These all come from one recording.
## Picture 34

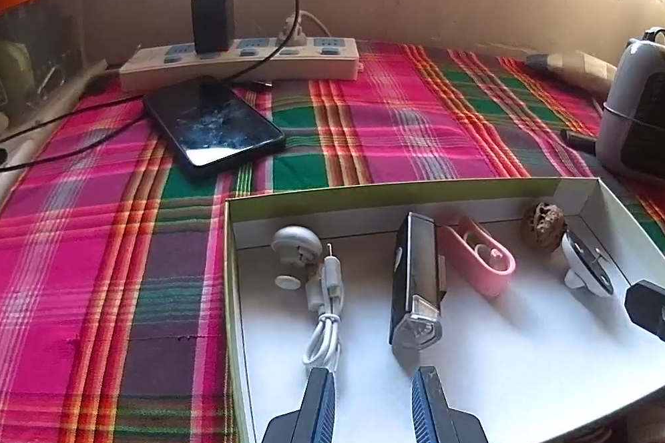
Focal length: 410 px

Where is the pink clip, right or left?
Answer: right
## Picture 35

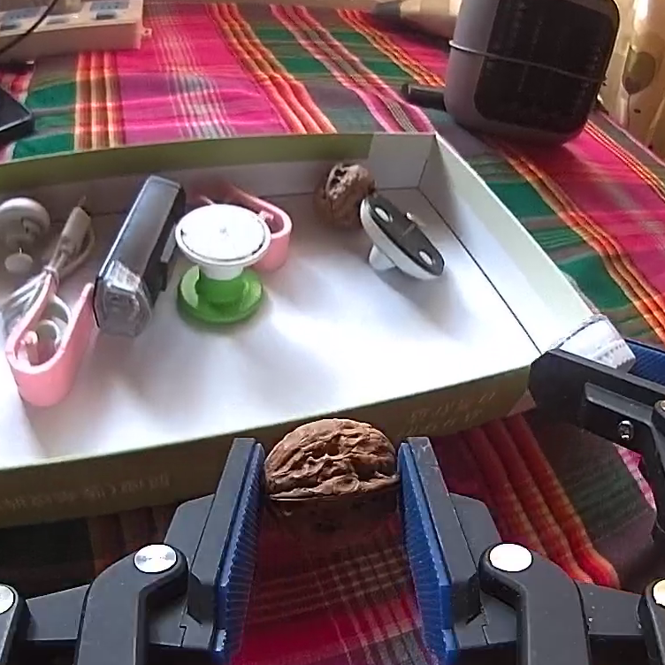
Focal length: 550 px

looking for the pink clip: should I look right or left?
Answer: left
